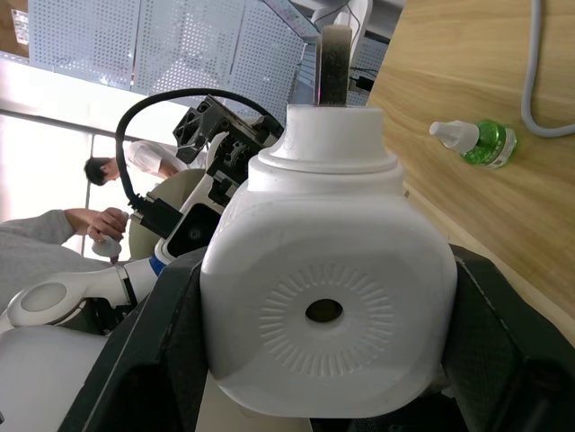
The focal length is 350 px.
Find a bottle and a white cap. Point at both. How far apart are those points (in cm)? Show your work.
Bottle: pixel (486, 144), depth ≈ 33.2 cm
White cap: pixel (458, 135), depth ≈ 32.9 cm
Gap across the image ≈ 2.9 cm
Depth gap = 33.2 − 32.9 = 0.3 cm
Total distance = √(gap across the image² + depth gap²) = √(2.9² + 0.3²) = 2.9 cm
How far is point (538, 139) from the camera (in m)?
0.315
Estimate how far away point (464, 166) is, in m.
0.396
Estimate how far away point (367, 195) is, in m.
0.072
